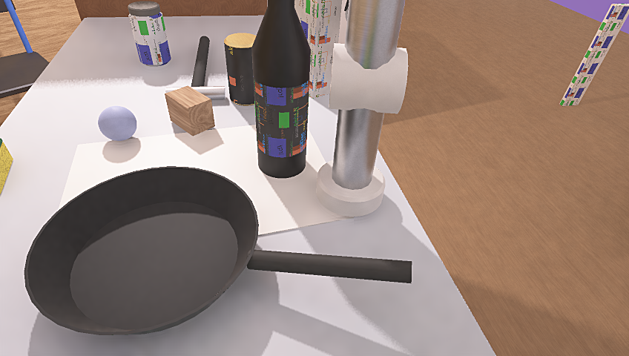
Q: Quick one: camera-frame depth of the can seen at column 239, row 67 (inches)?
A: about 27.0 inches
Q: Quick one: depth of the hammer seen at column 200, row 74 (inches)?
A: about 30.9 inches
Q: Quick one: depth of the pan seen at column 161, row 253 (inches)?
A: about 17.8 inches
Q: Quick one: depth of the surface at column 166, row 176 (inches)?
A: about 20.2 inches
